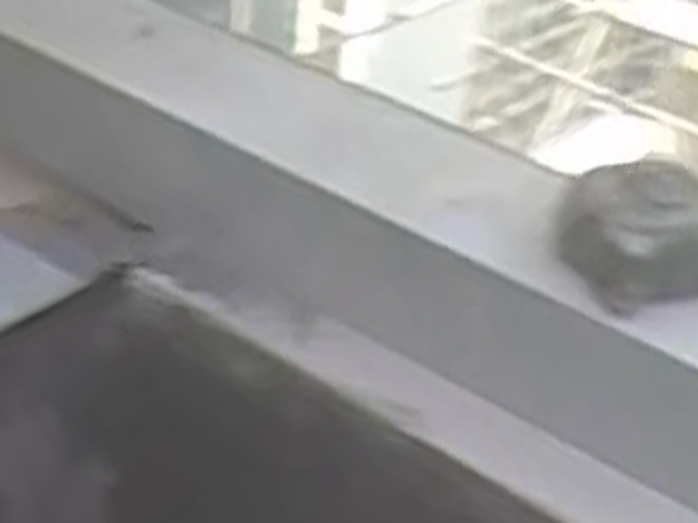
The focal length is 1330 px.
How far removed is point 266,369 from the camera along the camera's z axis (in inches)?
27.88

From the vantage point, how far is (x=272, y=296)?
74.9 cm

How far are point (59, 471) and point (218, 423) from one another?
117 millimetres

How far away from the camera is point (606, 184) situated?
0.669 metres

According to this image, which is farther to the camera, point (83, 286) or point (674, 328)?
point (83, 286)

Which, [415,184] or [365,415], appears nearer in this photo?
[365,415]

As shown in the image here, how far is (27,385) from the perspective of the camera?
71.6 cm

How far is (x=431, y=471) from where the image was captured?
65.9 cm

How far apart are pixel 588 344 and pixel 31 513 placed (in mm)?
336

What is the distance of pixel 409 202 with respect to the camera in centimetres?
75.0

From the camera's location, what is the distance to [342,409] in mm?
674

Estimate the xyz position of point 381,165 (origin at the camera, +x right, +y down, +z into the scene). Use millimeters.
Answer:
(18, -54, 759)

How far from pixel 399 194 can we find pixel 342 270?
0.061 metres

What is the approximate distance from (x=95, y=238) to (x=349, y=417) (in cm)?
21.4

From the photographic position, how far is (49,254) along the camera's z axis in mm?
770

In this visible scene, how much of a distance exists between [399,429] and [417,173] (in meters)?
0.160

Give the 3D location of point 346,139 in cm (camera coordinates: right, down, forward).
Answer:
(-0.1, -7.0, 77.3)

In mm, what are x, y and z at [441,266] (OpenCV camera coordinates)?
(48, 3, 692)

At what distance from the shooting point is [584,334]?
0.669 meters

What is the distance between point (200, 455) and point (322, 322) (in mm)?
180
